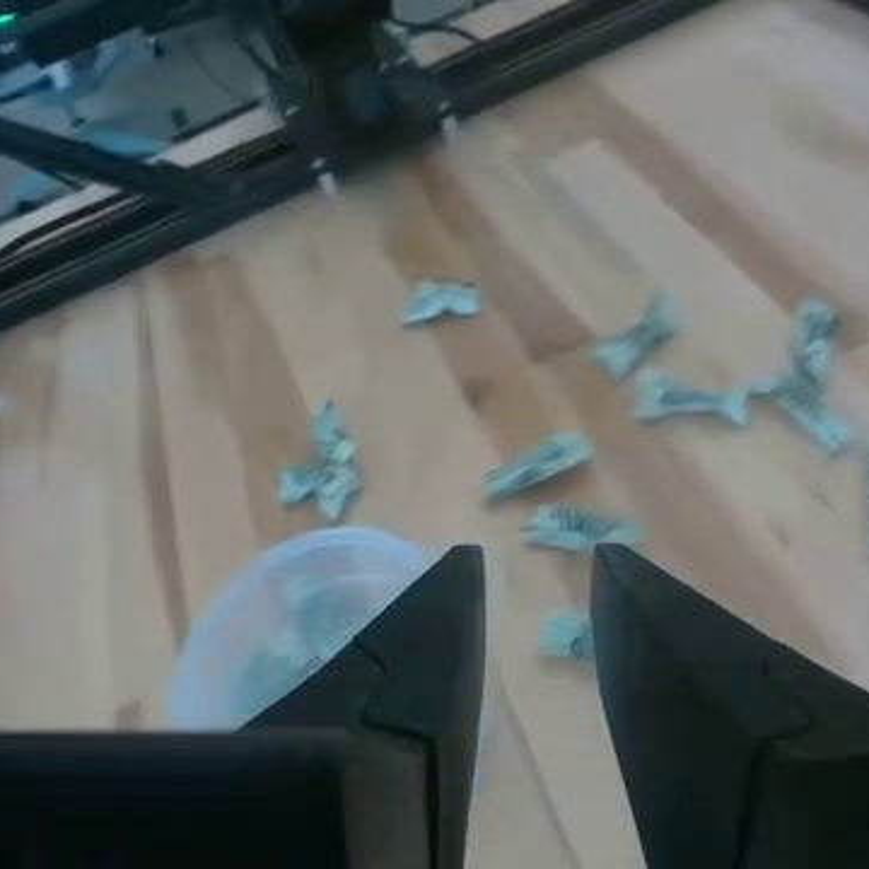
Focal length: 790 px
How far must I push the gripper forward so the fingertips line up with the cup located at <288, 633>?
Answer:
I'd say 17.0 cm.
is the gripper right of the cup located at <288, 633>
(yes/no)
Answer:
Yes.
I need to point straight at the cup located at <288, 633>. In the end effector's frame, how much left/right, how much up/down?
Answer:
You'd move 8.0 cm to the left and 12.7 cm down.
